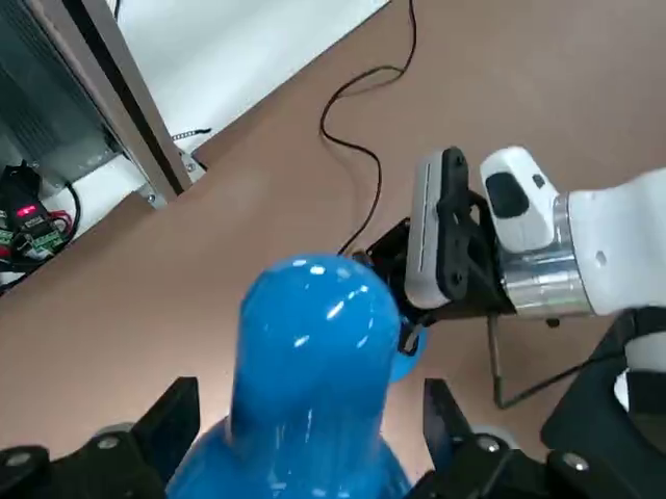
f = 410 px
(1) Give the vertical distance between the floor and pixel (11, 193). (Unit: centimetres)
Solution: 1.8
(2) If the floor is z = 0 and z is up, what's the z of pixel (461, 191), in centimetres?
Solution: 20.8
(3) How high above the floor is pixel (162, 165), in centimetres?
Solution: 7.3
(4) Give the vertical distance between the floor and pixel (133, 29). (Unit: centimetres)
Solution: 0.0
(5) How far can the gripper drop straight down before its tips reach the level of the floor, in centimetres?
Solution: 29.2
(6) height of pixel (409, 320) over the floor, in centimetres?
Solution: 15.8
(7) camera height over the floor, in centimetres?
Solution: 45.6
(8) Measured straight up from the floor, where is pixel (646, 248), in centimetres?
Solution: 24.9
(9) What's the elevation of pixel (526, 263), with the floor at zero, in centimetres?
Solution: 20.6
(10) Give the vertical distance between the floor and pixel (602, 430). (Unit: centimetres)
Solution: 0.0
